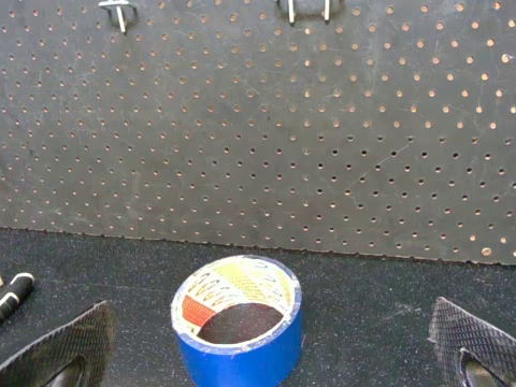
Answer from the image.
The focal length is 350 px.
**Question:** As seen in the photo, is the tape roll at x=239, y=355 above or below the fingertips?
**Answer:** Below.

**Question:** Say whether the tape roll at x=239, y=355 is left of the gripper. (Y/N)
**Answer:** Y

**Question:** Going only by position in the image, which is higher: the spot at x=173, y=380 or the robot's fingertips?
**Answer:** The robot's fingertips.

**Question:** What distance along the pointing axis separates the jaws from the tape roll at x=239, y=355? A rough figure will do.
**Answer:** About 0.07 m.

